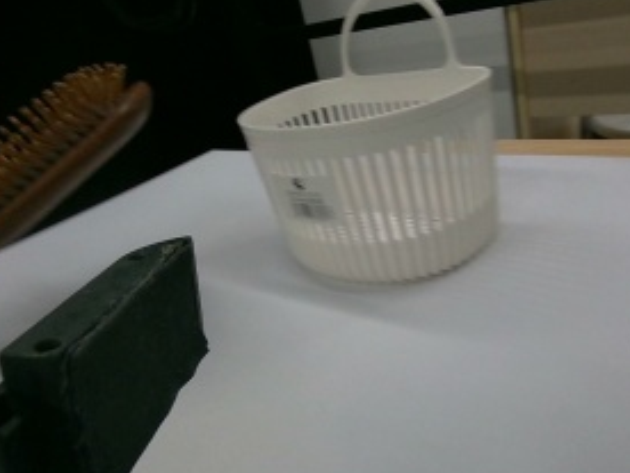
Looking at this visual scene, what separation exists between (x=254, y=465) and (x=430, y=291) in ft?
0.416

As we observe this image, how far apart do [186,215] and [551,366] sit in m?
0.375

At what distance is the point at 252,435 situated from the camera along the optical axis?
217 millimetres

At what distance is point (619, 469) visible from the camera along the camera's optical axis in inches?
6.00

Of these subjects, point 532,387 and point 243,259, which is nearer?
point 532,387

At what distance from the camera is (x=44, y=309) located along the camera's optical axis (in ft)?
1.279

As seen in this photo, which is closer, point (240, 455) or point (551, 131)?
point (240, 455)

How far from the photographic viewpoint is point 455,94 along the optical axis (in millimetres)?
237

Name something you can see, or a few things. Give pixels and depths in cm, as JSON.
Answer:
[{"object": "basket", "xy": [386, 186], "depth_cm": 25.3}]

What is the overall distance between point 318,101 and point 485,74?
0.136 meters

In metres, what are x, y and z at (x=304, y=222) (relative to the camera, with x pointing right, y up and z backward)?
(-0.005, 0.008, -0.293)

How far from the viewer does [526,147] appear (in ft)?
1.560

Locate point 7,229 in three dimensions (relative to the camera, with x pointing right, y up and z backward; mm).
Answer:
(-163, 4, -287)

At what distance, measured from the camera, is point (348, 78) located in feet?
1.157

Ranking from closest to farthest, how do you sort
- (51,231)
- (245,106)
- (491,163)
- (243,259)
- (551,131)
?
(491,163), (243,259), (51,231), (551,131), (245,106)

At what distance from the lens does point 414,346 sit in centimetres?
23.5

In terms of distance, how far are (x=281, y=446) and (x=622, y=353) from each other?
14.6 centimetres

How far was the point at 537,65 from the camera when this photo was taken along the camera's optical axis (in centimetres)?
131.1
